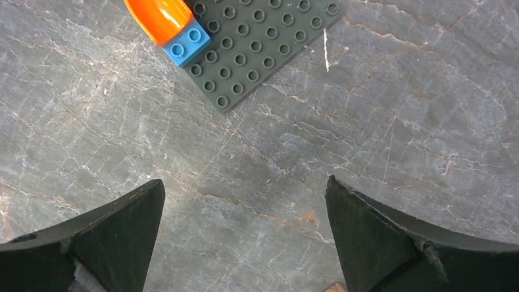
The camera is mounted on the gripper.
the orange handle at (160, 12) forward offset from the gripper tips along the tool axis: 11cm
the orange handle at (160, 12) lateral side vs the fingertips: left
